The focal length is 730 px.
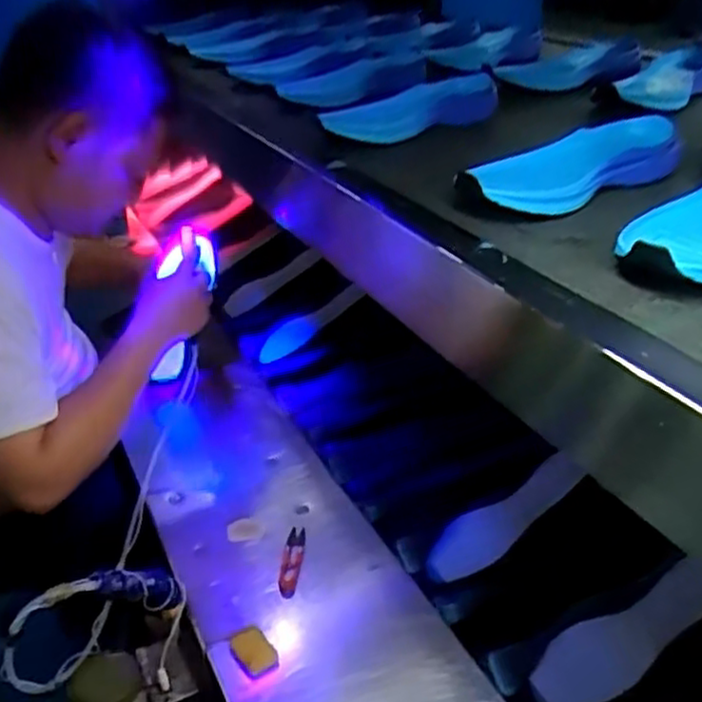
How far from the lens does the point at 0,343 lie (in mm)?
842

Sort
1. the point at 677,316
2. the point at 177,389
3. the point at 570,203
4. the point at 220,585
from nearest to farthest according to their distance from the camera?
the point at 677,316 → the point at 570,203 → the point at 220,585 → the point at 177,389

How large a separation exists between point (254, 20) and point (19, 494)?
1.096m

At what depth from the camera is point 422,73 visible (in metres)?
1.121

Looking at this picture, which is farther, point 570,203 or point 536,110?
point 536,110

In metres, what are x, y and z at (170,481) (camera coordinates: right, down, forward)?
(-0.257, 0.186, 1.032)

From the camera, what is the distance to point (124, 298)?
1360 mm

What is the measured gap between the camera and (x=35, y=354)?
862 millimetres

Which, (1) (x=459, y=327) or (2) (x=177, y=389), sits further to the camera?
(2) (x=177, y=389)

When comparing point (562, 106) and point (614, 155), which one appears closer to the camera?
point (614, 155)

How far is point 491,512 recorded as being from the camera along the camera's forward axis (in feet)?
3.060

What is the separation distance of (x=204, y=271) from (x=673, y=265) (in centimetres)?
70.2

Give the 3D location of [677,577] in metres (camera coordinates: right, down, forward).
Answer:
(0.350, 0.243, 0.782)

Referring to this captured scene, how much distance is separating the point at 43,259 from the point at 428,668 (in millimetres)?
745

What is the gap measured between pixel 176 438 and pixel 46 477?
0.798 feet

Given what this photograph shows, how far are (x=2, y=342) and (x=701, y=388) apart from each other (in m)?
0.739

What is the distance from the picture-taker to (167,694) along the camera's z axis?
78.7 cm

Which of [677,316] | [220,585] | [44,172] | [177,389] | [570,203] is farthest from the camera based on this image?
[177,389]

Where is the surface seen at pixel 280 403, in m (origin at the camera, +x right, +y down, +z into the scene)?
(-0.122, 0.091, 1.256)

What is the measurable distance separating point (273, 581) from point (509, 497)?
1.039 ft

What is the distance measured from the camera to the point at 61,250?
1196 millimetres

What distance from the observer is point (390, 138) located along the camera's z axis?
0.883 meters

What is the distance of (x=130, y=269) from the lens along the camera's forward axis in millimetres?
1313
